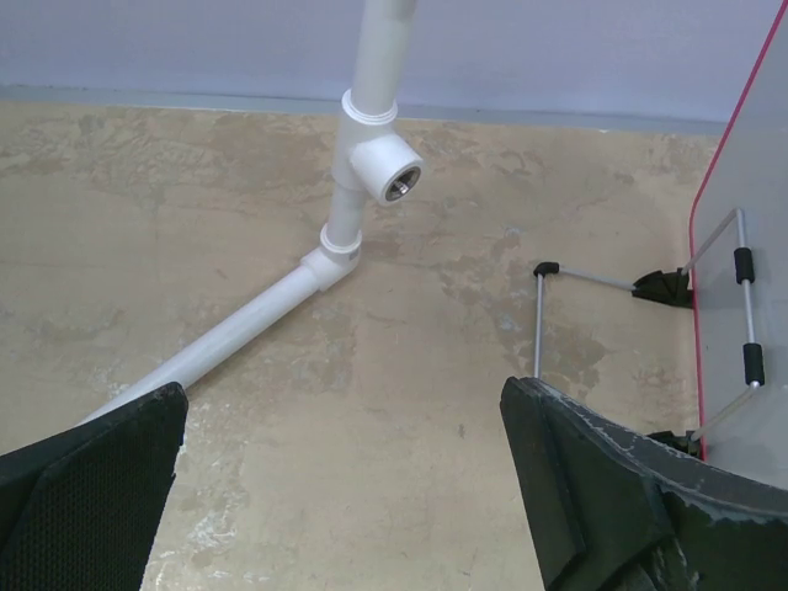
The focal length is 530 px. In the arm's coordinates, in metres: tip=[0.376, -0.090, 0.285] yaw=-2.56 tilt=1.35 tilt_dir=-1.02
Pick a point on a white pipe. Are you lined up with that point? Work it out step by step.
White pipe: at (376, 86)
Going straight down, the gripper lands at: (321, 512)
Gap right in the picture: about 0.013 m
Gap up in the picture: about 0.193 m
Picture right, in the arm's axes = (cos(yaw), sin(yaw)) = (cos(-2.56), sin(-2.56)) = (-0.836, -0.549)
Picture up, in the arm's axes = (-sin(yaw), cos(yaw)) = (0.549, -0.836)
Move = gap right * picture right + gap up * picture up = 0.013 * (-0.836, -0.549) + 0.193 * (0.549, -0.836) = (0.095, -0.168) m
Target = tip + move = (0.376, -0.090) + (0.095, -0.168) = (0.471, -0.258) m
Length of the move = sqrt(0.095^2 + (-0.168)^2) = 0.193 m
Lined up (within 0.02 m)? 0.193 >= 0.02, so no
